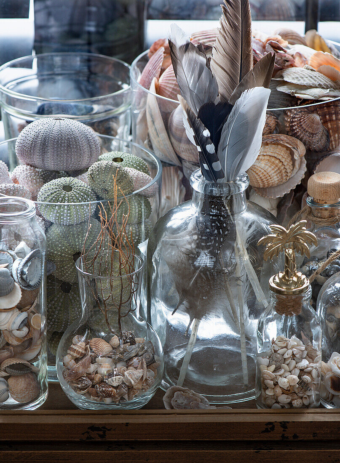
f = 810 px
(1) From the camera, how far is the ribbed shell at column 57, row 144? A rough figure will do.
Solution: 65 cm
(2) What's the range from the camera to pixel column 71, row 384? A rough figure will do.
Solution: 59 cm
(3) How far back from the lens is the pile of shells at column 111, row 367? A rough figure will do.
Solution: 58 cm
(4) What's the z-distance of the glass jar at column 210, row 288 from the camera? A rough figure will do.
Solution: 61 cm
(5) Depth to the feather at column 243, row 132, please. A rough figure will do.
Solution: 57 cm
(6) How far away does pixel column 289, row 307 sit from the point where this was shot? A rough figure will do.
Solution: 58 cm
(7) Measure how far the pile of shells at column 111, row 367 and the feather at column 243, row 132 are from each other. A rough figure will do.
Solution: 19 cm
